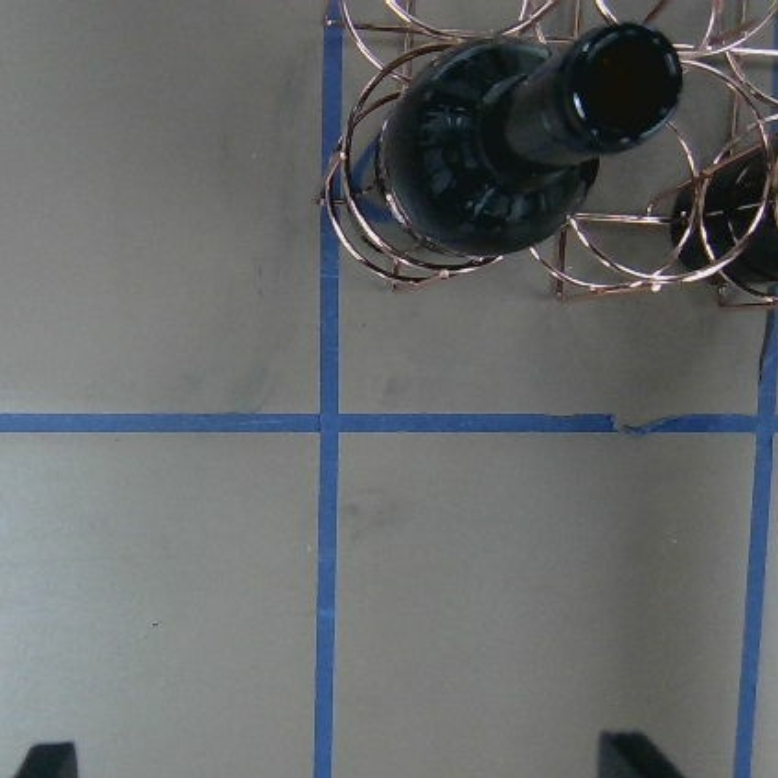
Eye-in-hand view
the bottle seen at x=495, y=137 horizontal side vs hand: right
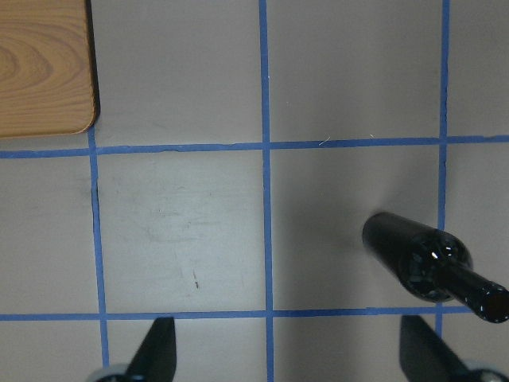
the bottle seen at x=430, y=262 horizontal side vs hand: right
